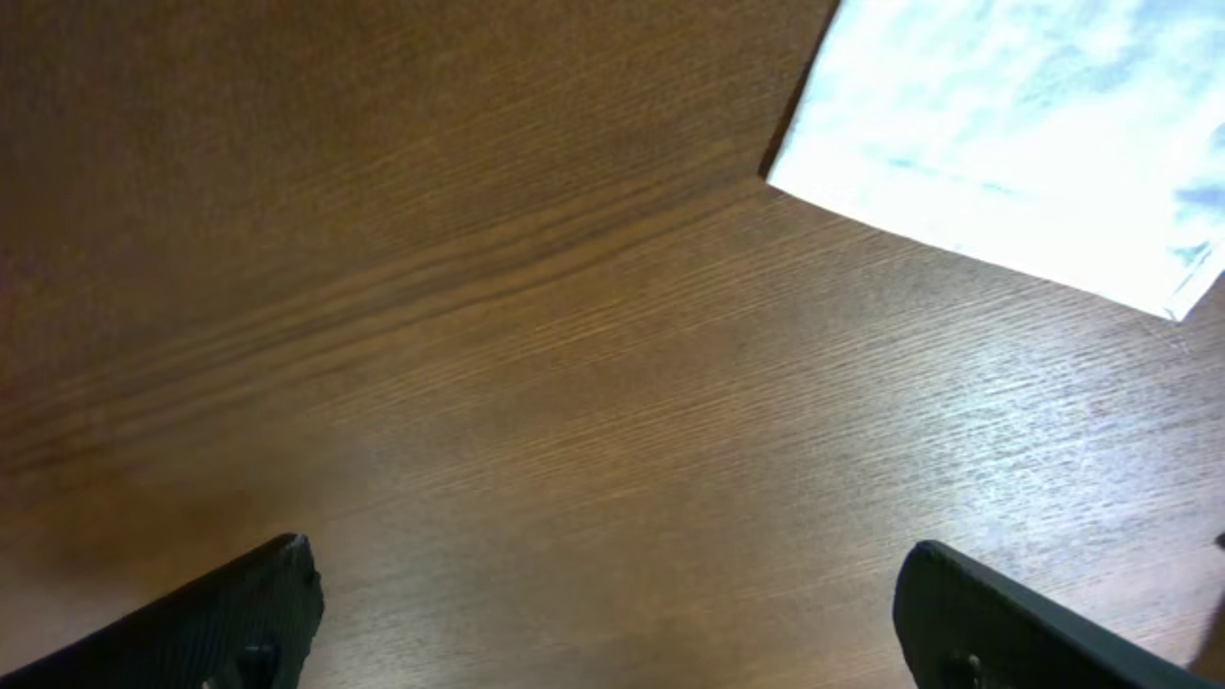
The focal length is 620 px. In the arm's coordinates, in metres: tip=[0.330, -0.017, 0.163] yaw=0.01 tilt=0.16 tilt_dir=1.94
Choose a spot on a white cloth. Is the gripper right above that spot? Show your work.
White cloth: pixel (1005, 133)
Spot straight below the gripper: (632, 311)
Offset right in the picture ≈ 0.138 m
Offset up in the picture ≈ 0.072 m
Picture right, in the arm's axes = (cos(yaw), sin(yaw)) = (cos(0.01), sin(0.01)) = (1.000, 0.010)
Picture up, in the arm's axes = (-sin(yaw), cos(yaw)) = (-0.010, 1.000)
Move = offset right × picture right + offset up × picture up = 0.138 × (1.000, 0.010) + 0.072 × (-0.010, 1.000) = (0.137, 0.073) m
New position = tip + move = (0.330, -0.017) + (0.137, 0.073) = (0.467, 0.056) m
Length of the move = √(0.137² + 0.073²) = 0.155 m
Lined up (within 0.02 m)? 0.155 ≥ 0.02, so no
